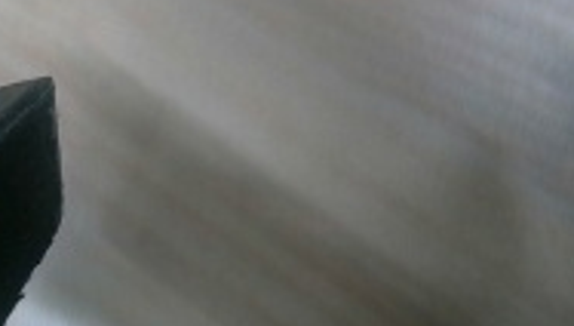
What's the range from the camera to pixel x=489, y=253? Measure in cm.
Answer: 11.8
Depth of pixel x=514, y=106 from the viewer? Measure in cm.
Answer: 11.9
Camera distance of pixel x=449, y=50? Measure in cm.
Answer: 11.9
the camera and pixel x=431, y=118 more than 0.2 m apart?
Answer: No
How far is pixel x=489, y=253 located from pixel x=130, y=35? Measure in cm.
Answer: 7.3
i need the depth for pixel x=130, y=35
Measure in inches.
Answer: 4.5
